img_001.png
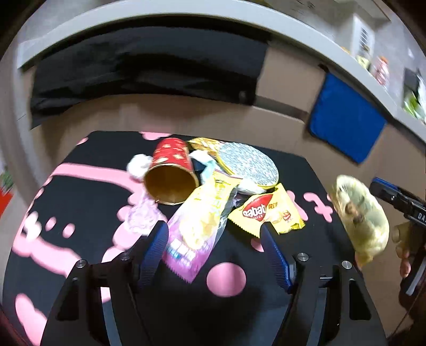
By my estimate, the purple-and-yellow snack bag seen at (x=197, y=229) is 17.4 cm from the camera.
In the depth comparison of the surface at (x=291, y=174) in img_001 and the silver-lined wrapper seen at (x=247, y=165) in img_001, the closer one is the silver-lined wrapper seen at (x=247, y=165) in img_001.
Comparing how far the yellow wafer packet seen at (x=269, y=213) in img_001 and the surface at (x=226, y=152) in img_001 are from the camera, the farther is the surface at (x=226, y=152) in img_001.
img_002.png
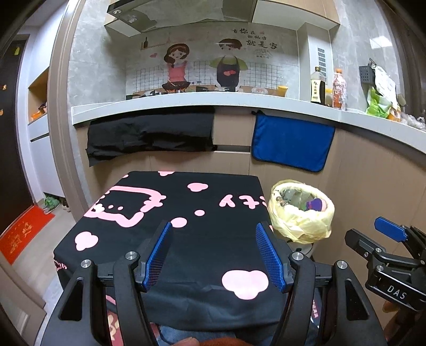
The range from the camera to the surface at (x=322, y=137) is 58.4 cm.
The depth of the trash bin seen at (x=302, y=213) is 41.9 cm.
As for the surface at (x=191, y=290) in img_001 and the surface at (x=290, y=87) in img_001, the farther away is the surface at (x=290, y=87) in img_001.
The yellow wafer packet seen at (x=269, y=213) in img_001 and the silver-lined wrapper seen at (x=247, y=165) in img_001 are 7.9 cm apart.
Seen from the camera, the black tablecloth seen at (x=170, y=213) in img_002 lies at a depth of 46.2 cm.
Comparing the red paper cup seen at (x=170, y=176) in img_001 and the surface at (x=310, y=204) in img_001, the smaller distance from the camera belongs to the red paper cup seen at (x=170, y=176) in img_001.
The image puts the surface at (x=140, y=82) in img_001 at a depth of 26.4 cm.
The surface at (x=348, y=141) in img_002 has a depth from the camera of 49.9 cm.
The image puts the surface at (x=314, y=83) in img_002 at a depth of 67.4 cm.
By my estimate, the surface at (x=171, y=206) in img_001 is 22.2 cm from the camera.
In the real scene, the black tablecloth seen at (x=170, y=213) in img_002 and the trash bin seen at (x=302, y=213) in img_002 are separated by 38.4 cm, point to point.
